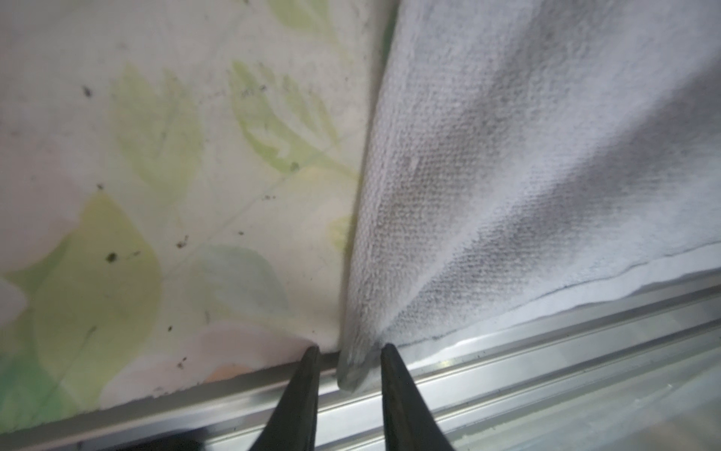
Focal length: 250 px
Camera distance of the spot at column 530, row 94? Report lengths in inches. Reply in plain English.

Looks like 3.0 inches.

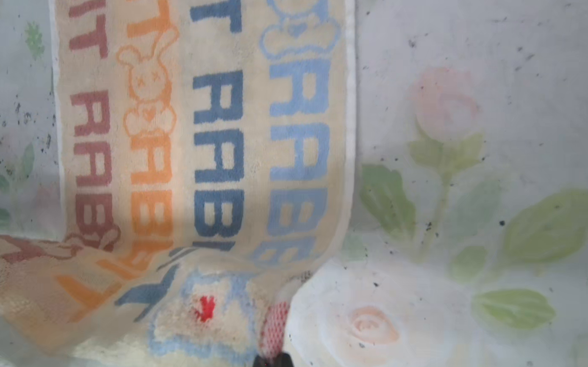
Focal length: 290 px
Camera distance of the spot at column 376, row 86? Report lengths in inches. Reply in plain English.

Looks like 7.5 inches.

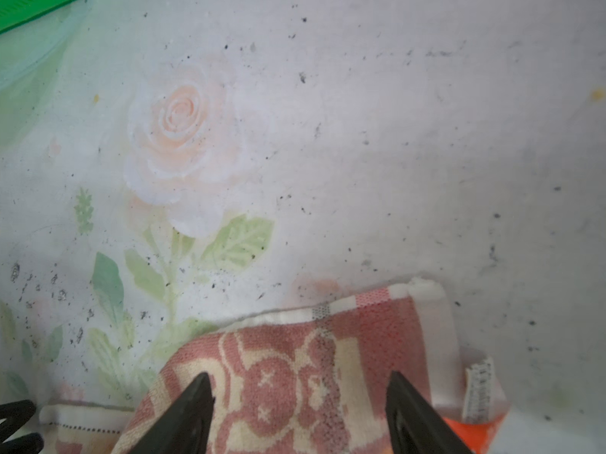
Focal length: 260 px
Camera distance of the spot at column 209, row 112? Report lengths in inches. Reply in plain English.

Looks like 6.5 inches.

